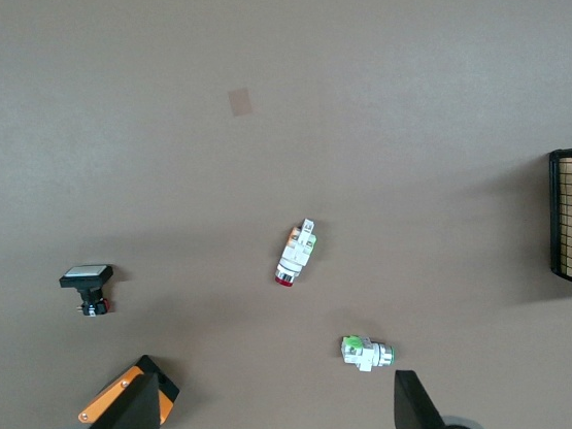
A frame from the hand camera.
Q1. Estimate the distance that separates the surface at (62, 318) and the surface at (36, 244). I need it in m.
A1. 0.098 metres

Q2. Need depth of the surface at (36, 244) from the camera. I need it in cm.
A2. 50.4 centimetres

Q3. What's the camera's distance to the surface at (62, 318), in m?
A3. 0.516 metres

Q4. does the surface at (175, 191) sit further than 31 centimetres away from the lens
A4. yes

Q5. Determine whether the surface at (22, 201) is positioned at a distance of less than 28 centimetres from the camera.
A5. no

